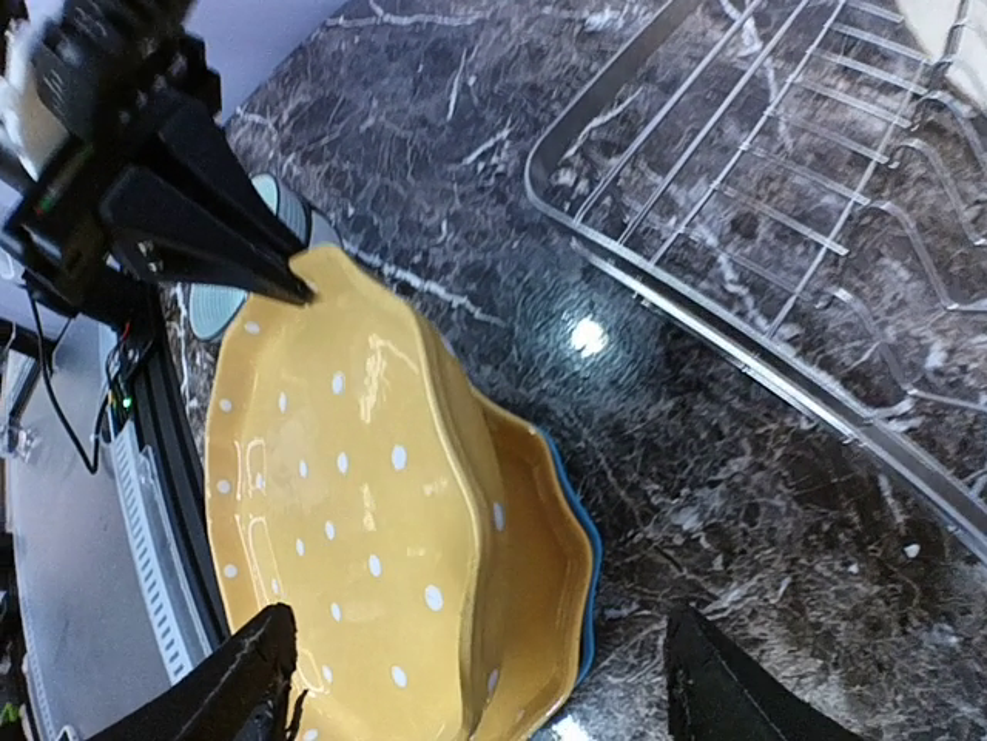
Which border of the frame, right or left, lies furthest from the dish rack at (768, 165)?
A: right
B: left
B
If someone looks at this photo as it is, which side, left or right, should they search for the dish rack at (768, 165)?
A: left
B: right
B
